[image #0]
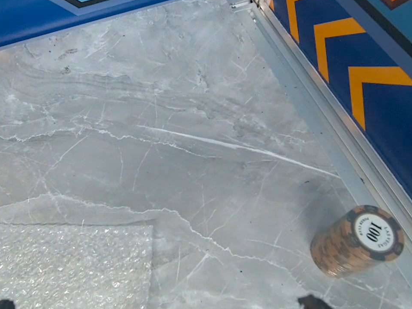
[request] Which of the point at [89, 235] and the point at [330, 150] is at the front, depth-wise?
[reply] The point at [89, 235] is closer to the camera.
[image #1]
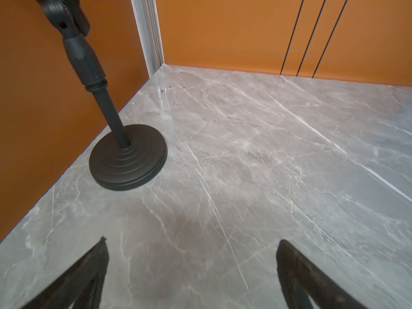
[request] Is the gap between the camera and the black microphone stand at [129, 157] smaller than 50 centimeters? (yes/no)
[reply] Yes
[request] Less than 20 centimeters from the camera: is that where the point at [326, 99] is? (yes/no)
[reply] No
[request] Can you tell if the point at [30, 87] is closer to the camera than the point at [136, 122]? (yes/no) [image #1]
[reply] Yes
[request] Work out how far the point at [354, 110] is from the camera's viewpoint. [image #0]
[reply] That's 43.1 centimeters.
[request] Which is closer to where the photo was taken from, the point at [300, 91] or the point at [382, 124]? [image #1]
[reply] The point at [382, 124], it seems.
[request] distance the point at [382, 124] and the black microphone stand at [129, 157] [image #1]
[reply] Close to 40.8 centimeters.
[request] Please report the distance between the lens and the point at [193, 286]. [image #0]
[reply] Maybe 27.5 centimeters.
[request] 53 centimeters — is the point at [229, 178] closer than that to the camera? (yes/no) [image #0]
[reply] Yes
